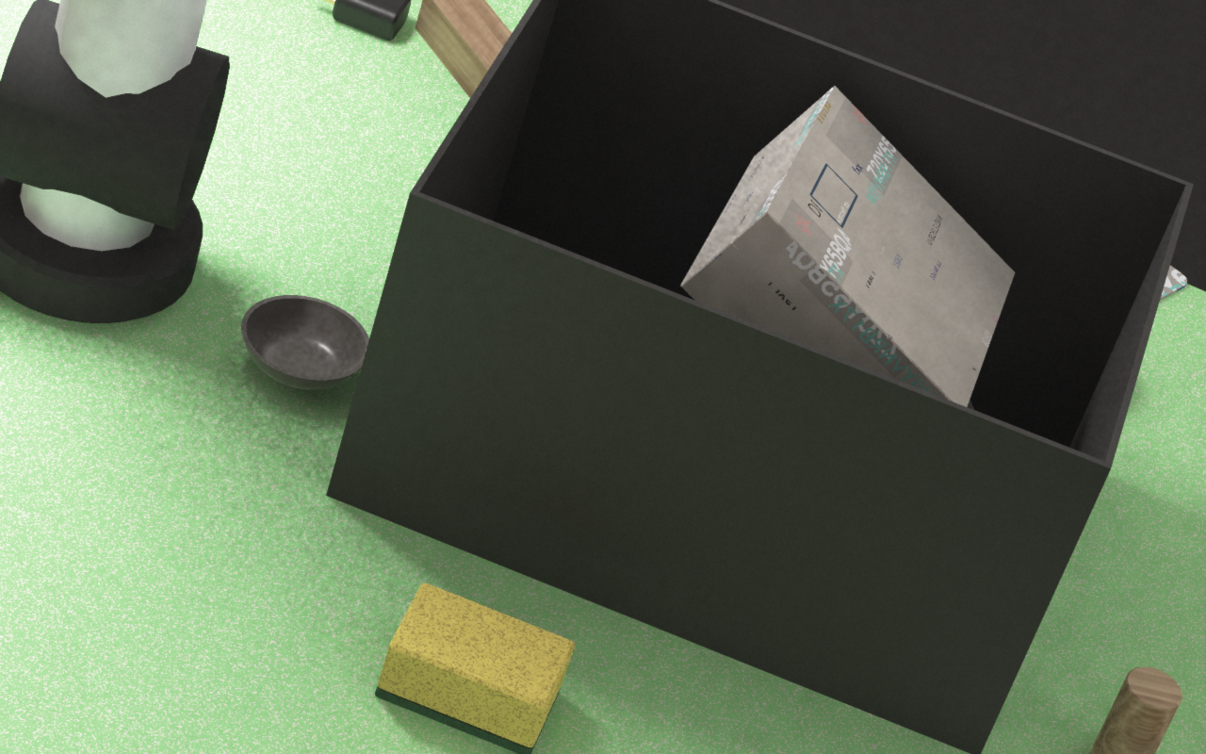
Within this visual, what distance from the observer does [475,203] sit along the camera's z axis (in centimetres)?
213.5

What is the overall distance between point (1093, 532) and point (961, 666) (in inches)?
9.81

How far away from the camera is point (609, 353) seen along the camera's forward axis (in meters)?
1.913

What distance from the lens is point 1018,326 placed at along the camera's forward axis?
2.185 meters

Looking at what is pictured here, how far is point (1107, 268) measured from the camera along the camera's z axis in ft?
7.035

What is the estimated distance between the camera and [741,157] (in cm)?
217.4

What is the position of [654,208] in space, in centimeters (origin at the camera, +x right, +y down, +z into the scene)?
(3.2, -10.5, 221.3)

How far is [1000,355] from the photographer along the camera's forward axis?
2201mm

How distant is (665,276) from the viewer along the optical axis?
2.239 m

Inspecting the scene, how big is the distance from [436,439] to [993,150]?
0.395 meters

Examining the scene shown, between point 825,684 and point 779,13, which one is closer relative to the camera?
point 825,684

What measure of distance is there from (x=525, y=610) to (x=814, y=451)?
20.0 centimetres

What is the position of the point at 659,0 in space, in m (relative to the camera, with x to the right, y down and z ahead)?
(0.034, -0.227, 2.129)

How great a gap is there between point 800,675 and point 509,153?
1.329 feet

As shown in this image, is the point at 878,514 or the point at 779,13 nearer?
the point at 878,514

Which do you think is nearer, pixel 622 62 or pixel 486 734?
pixel 486 734

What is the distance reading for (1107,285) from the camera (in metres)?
2.151
